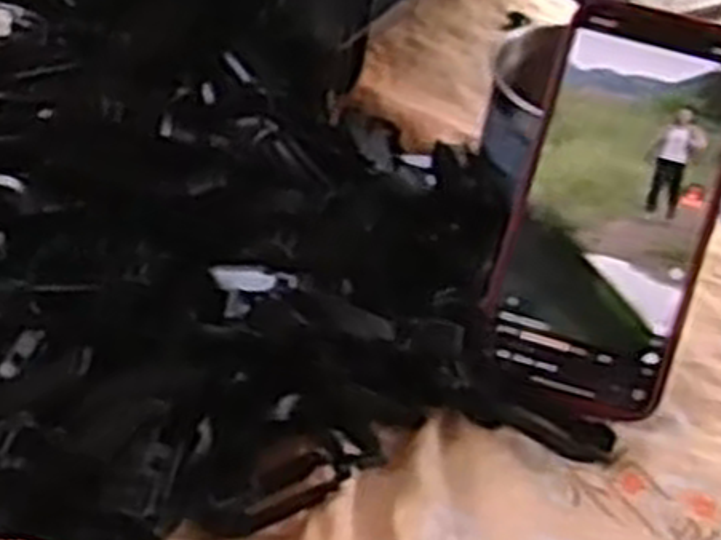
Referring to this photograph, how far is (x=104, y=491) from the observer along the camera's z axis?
16.35 inches

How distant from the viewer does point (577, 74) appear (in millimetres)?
511

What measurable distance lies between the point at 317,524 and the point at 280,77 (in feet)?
0.675

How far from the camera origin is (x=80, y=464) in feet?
1.371

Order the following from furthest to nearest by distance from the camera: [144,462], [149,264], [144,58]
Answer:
[144,58] → [149,264] → [144,462]

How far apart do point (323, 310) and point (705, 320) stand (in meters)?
0.197

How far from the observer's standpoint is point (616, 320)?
1.697 feet

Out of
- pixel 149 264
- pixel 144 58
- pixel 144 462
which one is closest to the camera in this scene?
pixel 144 462

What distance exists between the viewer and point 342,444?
464 mm

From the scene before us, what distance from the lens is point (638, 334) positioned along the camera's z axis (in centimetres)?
51.5

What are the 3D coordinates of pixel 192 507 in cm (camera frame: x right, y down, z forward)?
(-5.9, 8.3, 44.2)

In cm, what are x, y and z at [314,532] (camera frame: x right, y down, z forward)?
(-1.7, 9.3, 44.7)

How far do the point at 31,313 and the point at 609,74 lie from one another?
0.247 meters

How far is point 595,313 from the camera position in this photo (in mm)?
519

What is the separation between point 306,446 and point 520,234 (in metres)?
0.127

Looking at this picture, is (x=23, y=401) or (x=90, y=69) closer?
(x=23, y=401)

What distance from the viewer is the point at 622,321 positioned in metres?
0.516

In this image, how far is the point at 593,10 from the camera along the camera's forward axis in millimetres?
515

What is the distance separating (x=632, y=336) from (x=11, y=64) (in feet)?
0.955

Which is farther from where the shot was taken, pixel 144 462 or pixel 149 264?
pixel 149 264

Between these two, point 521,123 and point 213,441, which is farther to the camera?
point 521,123

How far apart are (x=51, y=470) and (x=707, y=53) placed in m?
0.299

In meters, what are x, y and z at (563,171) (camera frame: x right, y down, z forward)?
(0.082, -0.040, 0.514)
